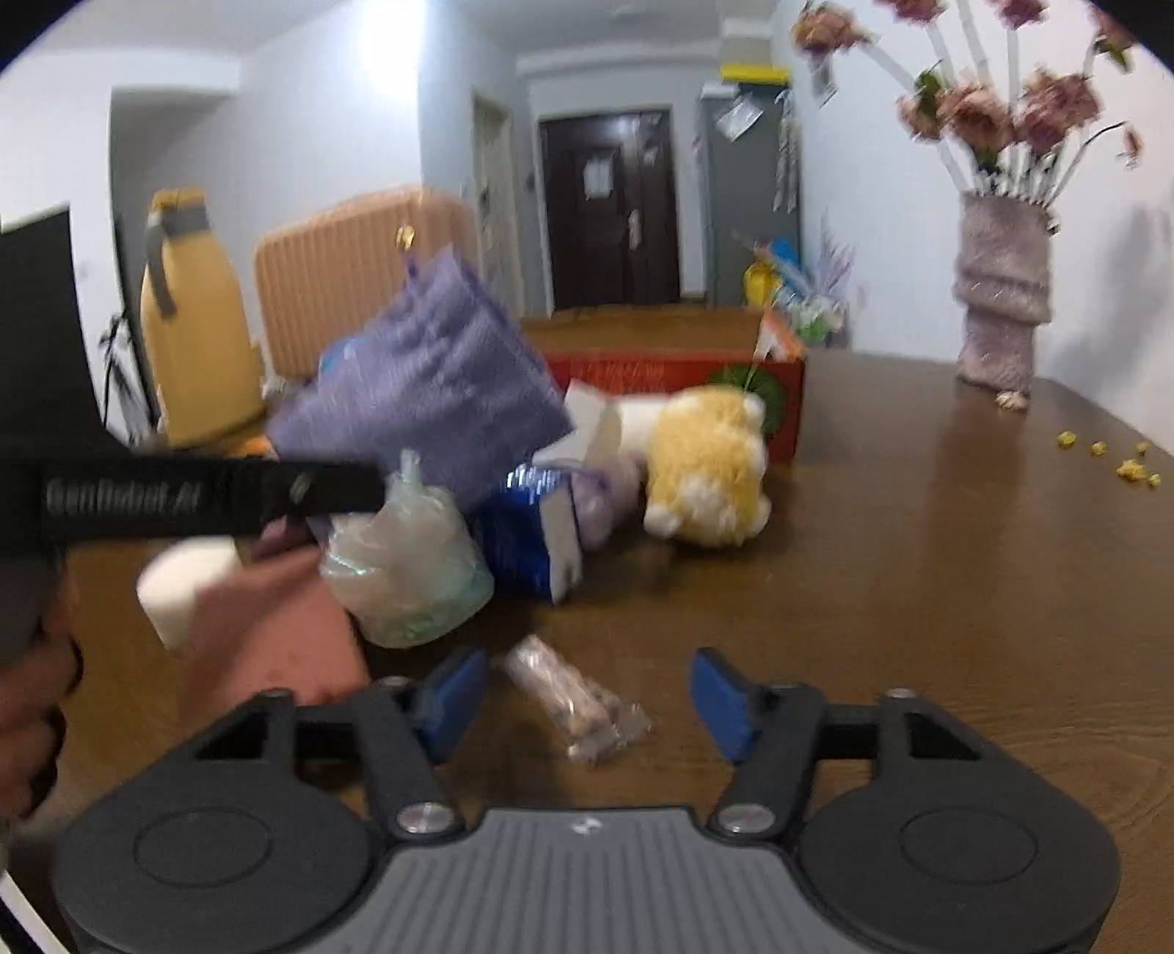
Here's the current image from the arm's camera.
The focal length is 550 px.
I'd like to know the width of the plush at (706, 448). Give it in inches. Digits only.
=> 2
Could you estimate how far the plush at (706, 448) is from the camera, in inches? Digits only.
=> 9
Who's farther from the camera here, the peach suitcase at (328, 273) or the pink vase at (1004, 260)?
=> peach suitcase
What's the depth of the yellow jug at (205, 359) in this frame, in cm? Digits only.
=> 49
